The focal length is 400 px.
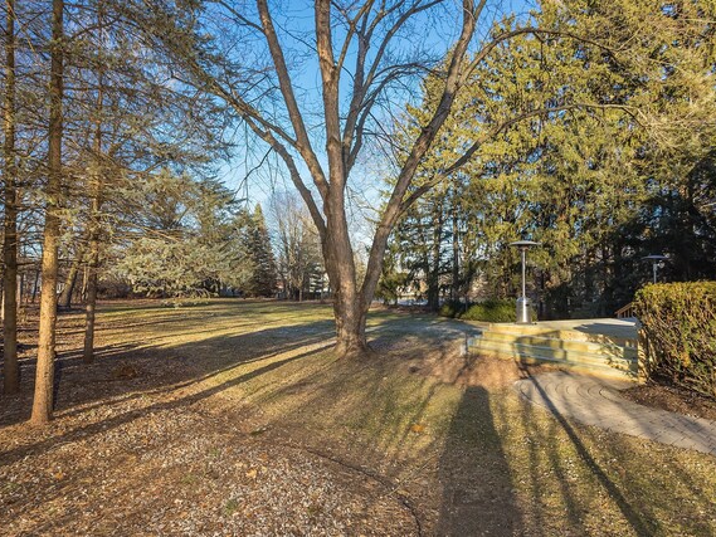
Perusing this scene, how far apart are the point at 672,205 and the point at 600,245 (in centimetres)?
290

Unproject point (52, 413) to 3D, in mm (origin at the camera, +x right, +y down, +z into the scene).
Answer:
(-3471, 1640, 4485)

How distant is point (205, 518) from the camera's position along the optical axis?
2.58 meters

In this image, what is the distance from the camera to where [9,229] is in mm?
4761

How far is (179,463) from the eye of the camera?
3442 mm

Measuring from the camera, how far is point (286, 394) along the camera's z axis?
5.75m

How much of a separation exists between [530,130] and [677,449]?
17.4 meters

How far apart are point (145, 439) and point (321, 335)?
7.86 metres

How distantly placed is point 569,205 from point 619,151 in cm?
275

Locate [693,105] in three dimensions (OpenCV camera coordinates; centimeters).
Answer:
(502, -245, 619)

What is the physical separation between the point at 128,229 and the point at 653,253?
1739 centimetres

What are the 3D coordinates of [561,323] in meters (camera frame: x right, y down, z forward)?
(5.12, 1.39, 10.30)

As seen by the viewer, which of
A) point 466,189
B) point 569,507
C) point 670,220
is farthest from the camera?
point 466,189

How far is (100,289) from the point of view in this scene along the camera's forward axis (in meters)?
32.8

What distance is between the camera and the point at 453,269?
21663mm

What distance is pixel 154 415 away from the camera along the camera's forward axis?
190 inches

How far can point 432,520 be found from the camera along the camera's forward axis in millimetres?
2704

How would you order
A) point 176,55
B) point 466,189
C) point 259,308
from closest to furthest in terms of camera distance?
1. point 176,55
2. point 466,189
3. point 259,308

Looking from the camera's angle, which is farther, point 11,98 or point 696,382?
point 696,382

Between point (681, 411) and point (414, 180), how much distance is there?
52.3 feet

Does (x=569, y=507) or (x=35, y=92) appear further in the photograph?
(x=35, y=92)

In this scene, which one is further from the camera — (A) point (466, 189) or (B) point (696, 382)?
(A) point (466, 189)

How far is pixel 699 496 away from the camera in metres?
2.89
